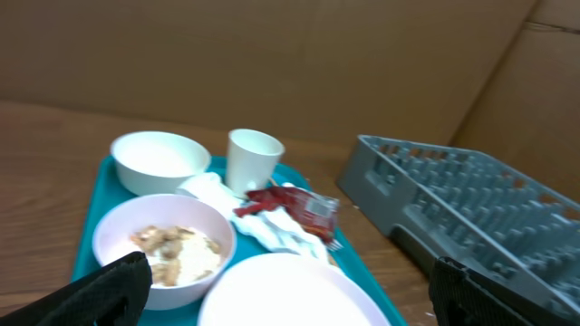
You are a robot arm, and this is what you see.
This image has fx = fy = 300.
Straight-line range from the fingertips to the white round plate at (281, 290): 9 inches.
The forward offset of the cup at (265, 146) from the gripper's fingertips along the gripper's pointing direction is 13 inches.
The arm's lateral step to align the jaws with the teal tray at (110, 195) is 9 inches to the left.
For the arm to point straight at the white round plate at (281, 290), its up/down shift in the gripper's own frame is 7 inches down.
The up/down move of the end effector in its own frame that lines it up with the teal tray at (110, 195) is 5 inches down.
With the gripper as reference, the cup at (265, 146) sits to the left.
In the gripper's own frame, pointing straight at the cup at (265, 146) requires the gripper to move down.
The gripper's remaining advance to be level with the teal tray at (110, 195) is 9 inches.
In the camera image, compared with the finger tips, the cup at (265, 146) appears higher.
